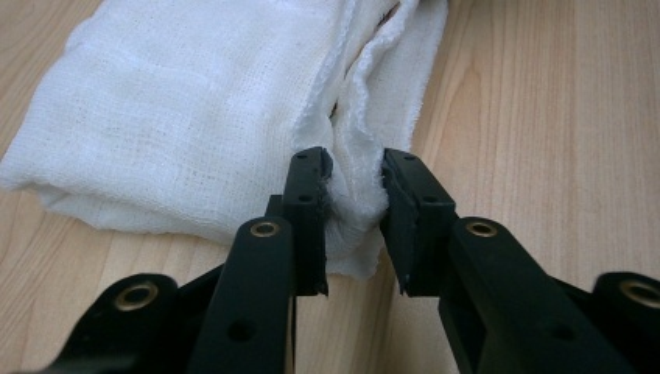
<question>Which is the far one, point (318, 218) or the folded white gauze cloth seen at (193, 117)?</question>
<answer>the folded white gauze cloth seen at (193, 117)</answer>
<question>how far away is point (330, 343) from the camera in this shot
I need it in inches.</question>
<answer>roughly 4.1 inches</answer>
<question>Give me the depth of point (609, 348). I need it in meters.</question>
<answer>roughly 0.047 meters</answer>
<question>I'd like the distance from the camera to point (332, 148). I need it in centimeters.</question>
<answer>roughly 10.4 centimeters</answer>
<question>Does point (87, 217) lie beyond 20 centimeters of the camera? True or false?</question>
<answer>false</answer>
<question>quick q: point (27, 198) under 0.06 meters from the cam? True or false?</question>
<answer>false</answer>
